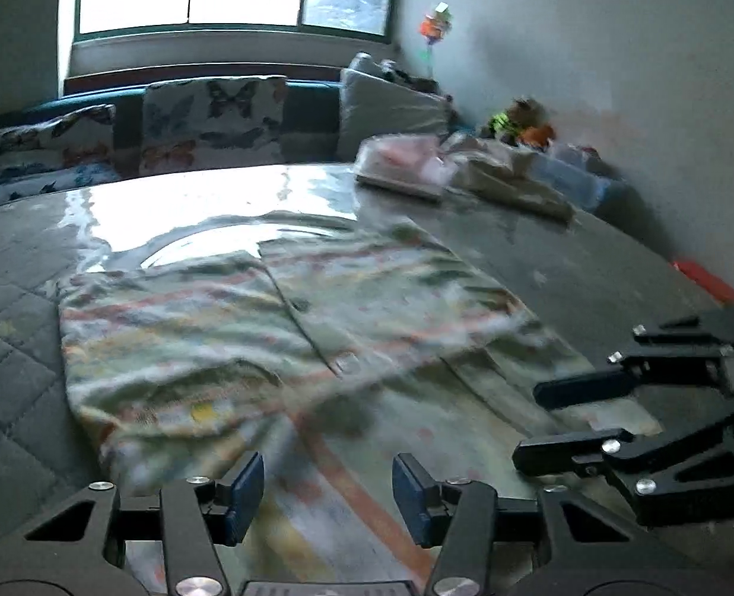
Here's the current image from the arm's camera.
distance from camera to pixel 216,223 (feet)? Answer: About 1.4 feet.
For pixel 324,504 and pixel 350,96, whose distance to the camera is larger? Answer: Pixel 350,96.
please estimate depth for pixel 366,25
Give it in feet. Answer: About 8.7 feet.
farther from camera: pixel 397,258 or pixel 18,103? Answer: Pixel 18,103.
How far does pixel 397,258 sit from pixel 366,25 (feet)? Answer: About 9.6 feet.
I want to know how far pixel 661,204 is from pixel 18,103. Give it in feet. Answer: About 8.8 feet.
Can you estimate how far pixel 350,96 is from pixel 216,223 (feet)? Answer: About 5.7 feet.
